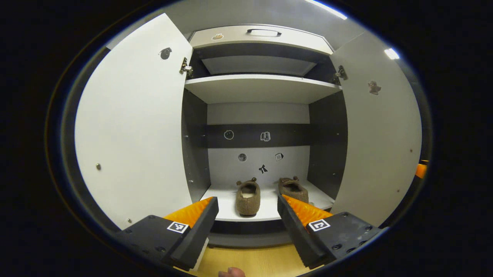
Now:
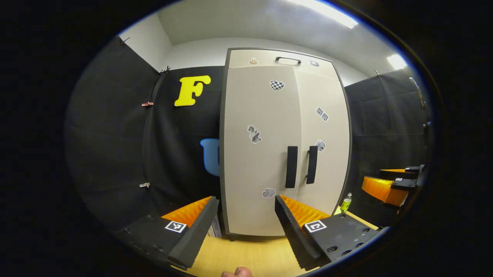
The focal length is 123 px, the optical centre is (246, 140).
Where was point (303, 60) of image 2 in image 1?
[285, 32]
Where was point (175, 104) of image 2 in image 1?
hidden
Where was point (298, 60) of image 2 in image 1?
[277, 32]
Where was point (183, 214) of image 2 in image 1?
on the gripper
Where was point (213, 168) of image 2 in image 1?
hidden
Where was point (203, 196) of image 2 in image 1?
hidden
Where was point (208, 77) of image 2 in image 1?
hidden
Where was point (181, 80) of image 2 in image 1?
hidden
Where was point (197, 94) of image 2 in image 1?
hidden
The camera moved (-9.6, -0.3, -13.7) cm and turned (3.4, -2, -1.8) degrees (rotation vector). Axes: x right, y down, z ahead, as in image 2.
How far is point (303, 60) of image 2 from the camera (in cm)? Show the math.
Same point in image 1: (285, 32)
Lens distortion: too large to triangulate
Estimated depth ≈ 41.4 cm
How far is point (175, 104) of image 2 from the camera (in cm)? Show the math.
Same point in image 1: hidden, so can't triangulate
Estimated depth ≈ 85.1 cm
